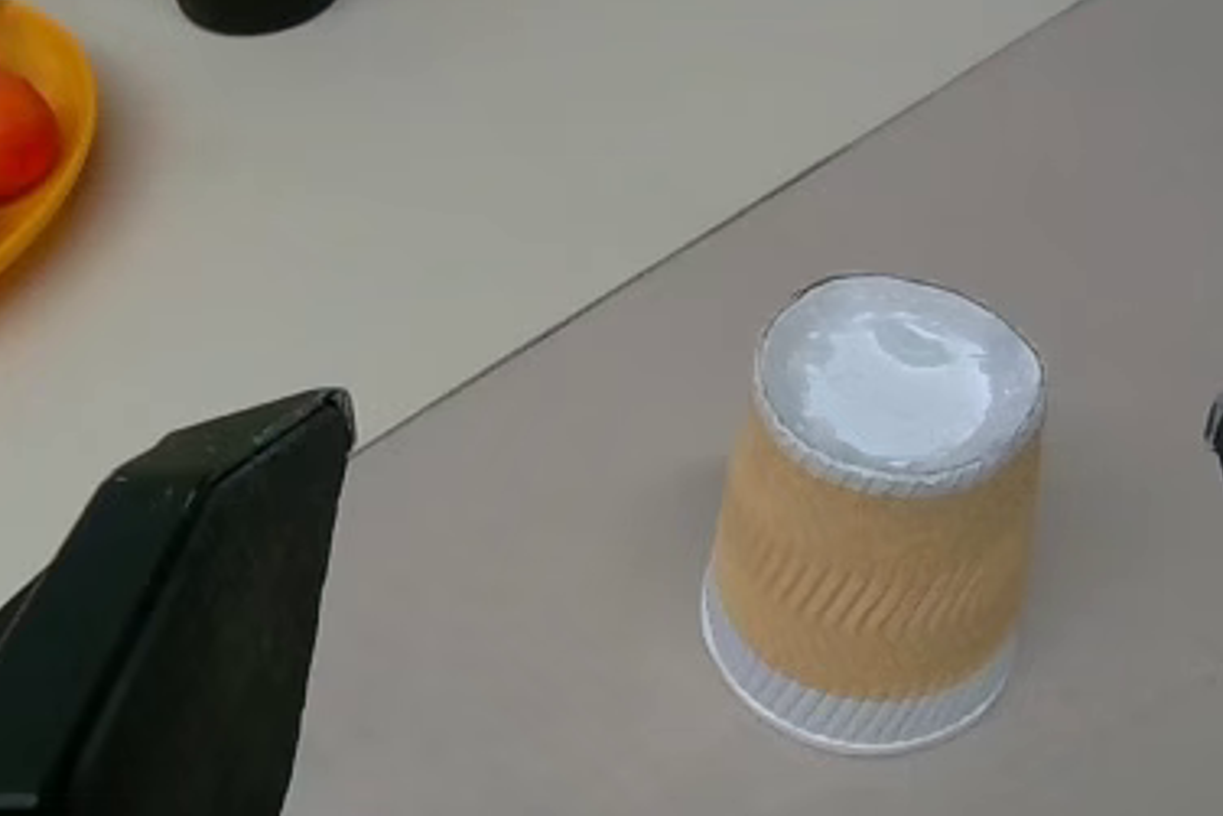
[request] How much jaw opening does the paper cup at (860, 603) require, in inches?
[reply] 2.3 inches
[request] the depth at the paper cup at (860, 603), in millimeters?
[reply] 243 millimeters
